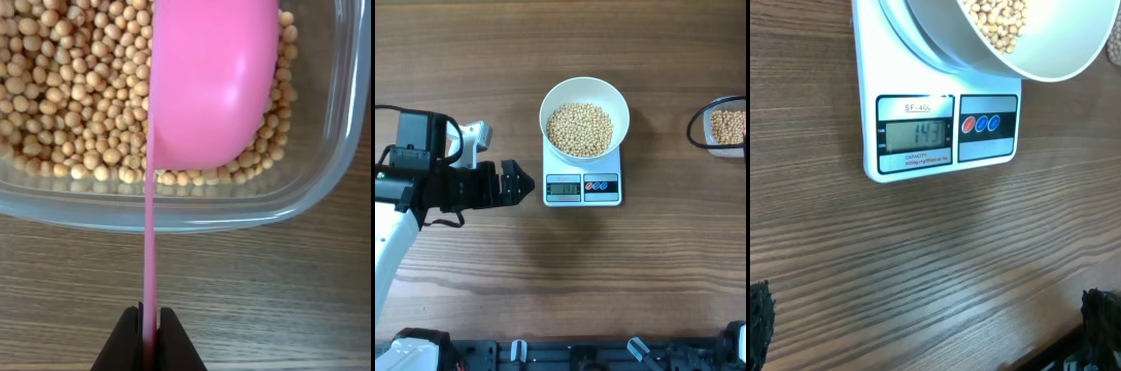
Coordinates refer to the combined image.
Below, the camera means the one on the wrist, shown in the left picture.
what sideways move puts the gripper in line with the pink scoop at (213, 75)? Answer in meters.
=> 0.017 meters to the right, approximately.
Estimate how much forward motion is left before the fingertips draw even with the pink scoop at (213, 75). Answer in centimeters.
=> About 2.5 centimeters, forward only.
